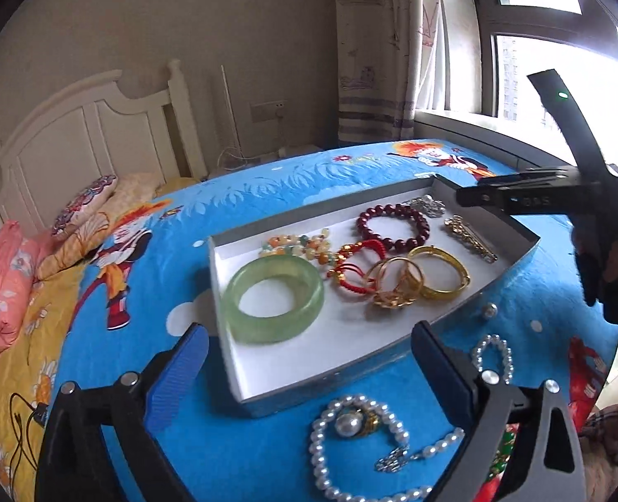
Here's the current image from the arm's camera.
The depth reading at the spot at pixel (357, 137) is 896 mm.
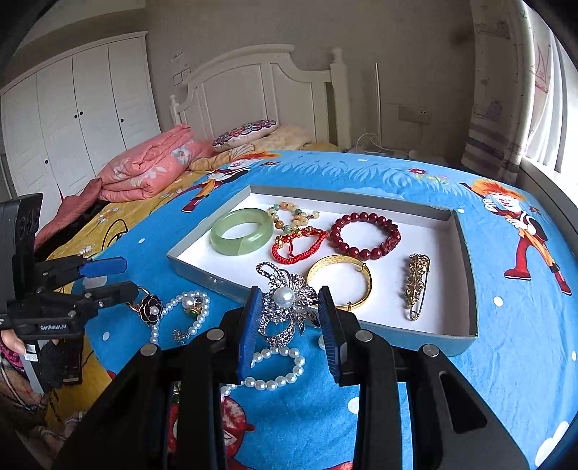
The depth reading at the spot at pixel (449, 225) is 215 mm.
